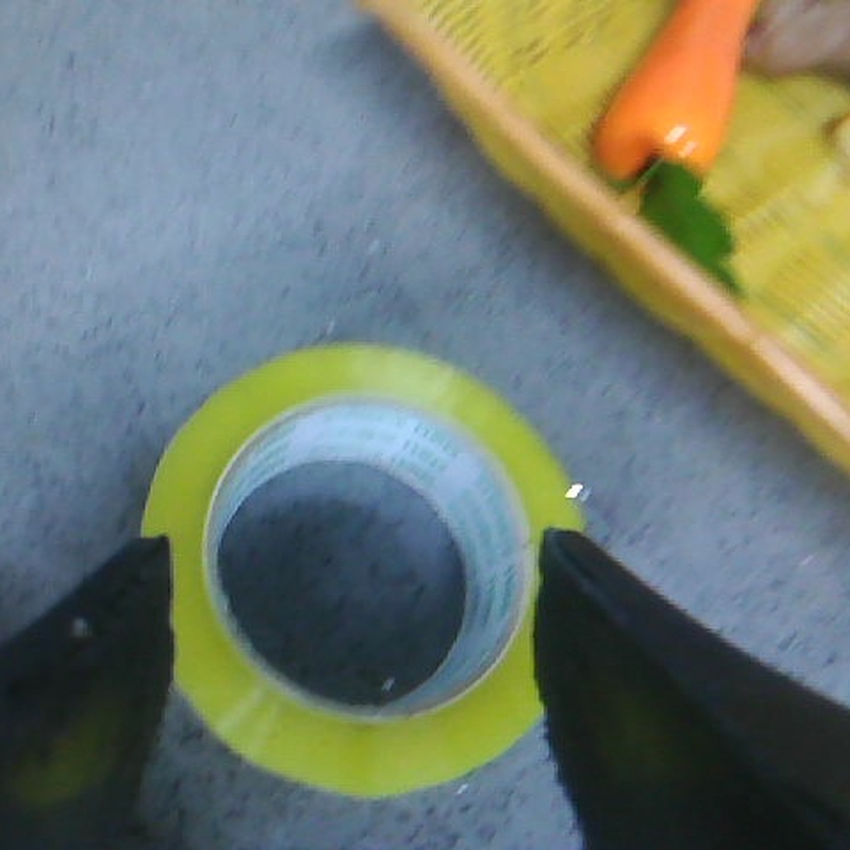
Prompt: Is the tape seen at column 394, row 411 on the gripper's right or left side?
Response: right

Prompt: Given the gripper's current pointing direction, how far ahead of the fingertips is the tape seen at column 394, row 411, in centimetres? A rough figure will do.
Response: roughly 11 cm

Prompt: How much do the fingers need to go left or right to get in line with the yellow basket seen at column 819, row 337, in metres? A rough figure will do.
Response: 0.16 m to the right

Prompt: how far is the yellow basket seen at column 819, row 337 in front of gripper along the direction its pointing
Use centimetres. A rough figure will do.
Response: roughly 19 cm

